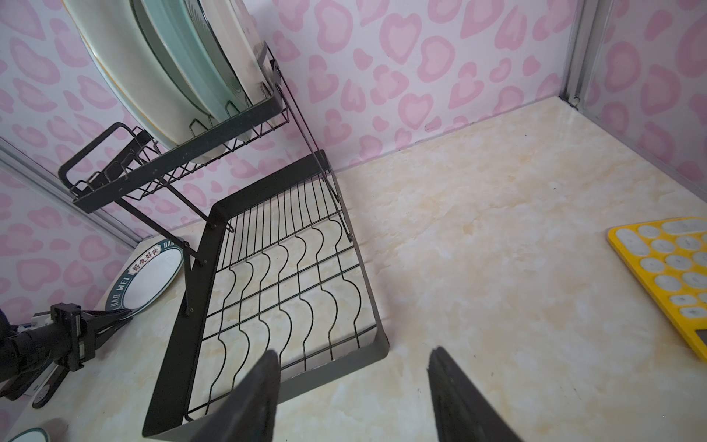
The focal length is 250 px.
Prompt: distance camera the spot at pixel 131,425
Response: 36.5 centimeters

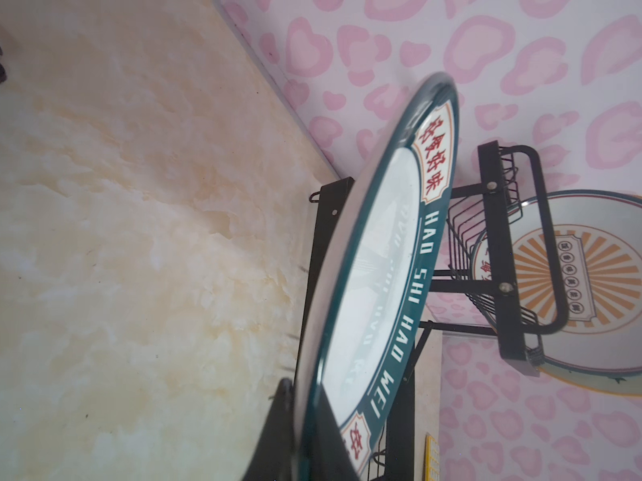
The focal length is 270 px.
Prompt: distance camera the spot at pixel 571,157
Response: 42.8 centimeters

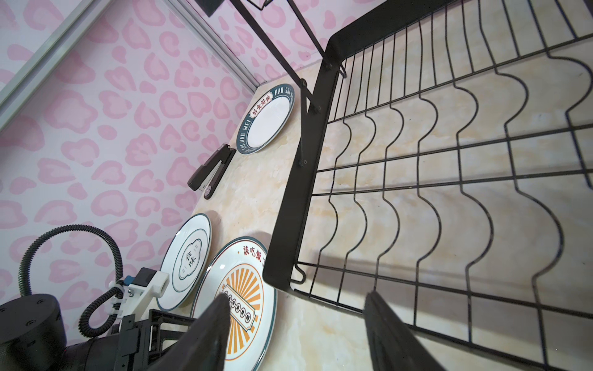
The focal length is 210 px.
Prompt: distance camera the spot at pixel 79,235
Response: 50.8 centimeters

